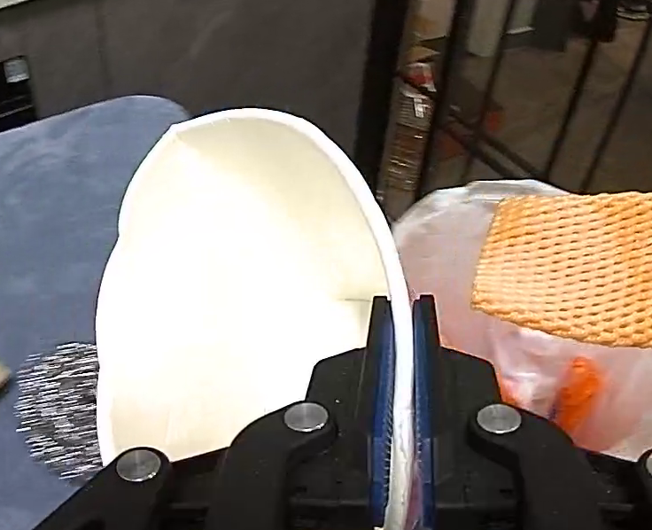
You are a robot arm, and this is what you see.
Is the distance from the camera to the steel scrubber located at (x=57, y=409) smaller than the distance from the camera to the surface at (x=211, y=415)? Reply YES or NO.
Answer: NO
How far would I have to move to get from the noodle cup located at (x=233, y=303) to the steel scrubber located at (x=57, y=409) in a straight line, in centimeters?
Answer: Approximately 14.1cm.
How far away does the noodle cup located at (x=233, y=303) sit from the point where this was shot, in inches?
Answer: 7.1in from the camera.
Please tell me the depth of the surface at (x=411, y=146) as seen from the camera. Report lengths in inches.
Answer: 47.7in from the camera.
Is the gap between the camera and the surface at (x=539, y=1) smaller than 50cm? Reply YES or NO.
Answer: NO
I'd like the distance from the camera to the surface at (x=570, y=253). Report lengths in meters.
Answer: The camera is 0.217m from the surface at (x=570, y=253).
